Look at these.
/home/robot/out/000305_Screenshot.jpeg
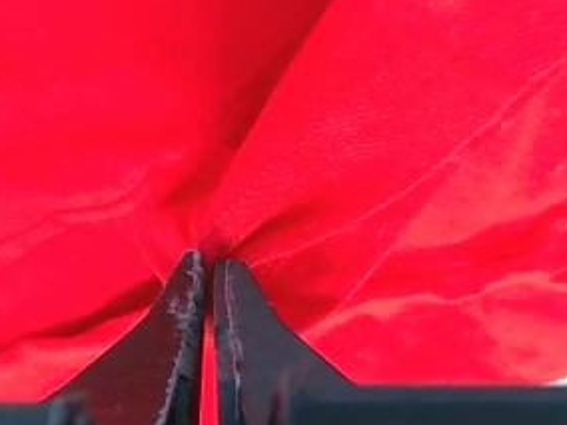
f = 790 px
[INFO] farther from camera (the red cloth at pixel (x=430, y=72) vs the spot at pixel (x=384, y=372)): The spot at pixel (x=384, y=372)
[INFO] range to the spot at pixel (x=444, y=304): 0.265 m
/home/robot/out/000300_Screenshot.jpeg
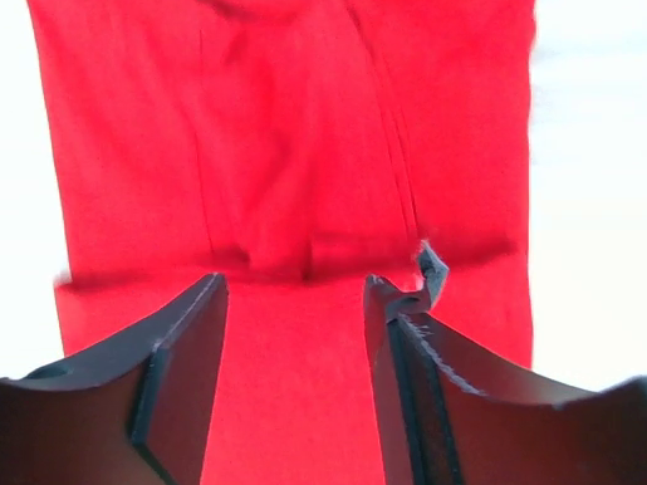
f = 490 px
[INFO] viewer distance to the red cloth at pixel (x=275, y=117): 0.249 m
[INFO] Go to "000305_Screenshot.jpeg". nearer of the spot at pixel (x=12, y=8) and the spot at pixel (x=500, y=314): The spot at pixel (x=12, y=8)
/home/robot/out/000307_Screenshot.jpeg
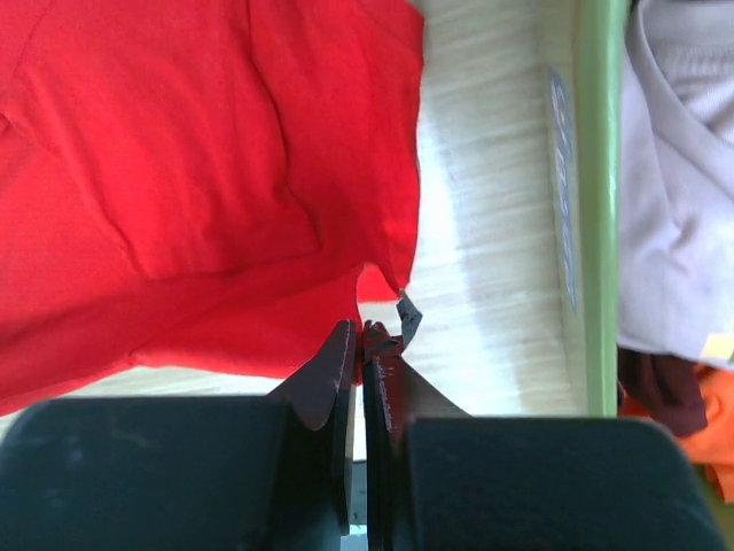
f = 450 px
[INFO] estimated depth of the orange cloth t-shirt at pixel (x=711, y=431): 0.269 m
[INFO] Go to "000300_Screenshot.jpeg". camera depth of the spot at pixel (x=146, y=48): 0.250 m
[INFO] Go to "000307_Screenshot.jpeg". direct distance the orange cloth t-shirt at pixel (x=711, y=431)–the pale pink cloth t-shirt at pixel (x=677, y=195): 0.161 m
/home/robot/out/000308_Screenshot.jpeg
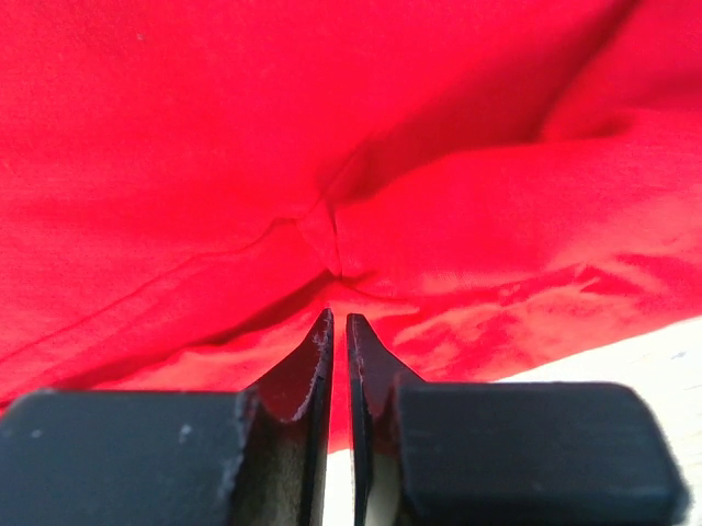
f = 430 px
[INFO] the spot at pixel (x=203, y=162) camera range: 0.145 m
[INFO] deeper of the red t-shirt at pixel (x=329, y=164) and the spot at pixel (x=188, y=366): The spot at pixel (x=188, y=366)
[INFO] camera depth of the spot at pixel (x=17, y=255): 0.157 m
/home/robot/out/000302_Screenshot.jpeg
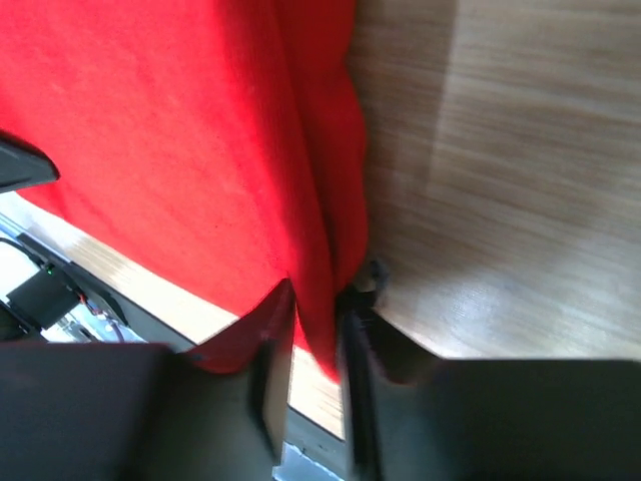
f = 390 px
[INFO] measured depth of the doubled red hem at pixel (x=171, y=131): 0.135 m
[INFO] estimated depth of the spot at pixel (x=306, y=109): 0.091 m
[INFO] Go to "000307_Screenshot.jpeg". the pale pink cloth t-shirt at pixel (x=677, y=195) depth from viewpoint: 0.203 m
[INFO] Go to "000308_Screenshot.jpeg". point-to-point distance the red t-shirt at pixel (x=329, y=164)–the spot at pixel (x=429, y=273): 0.051 m
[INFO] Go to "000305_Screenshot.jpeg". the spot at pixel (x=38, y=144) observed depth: 0.229 m
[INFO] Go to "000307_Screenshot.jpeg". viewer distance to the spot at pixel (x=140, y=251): 0.346 m
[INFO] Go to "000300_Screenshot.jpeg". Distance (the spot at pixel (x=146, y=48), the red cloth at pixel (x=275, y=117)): 0.078 m
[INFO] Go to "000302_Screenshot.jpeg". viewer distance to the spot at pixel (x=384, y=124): 0.093 m
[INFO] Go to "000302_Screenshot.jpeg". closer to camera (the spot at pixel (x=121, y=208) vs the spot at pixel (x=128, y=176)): The spot at pixel (x=128, y=176)
